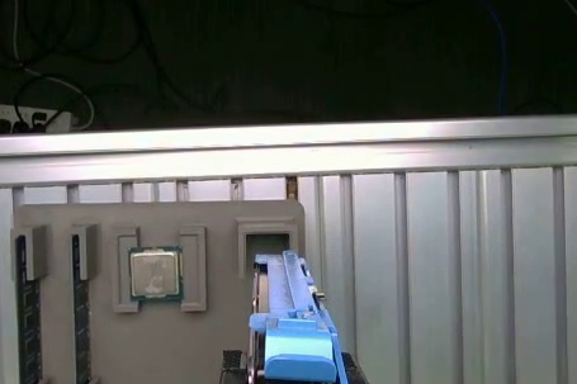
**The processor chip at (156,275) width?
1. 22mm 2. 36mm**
2

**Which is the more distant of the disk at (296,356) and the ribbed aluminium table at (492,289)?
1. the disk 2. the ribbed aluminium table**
2

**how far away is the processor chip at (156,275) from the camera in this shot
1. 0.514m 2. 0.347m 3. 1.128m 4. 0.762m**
2

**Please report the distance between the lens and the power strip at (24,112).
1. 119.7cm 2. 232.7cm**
1

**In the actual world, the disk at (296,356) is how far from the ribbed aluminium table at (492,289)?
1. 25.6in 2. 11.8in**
2

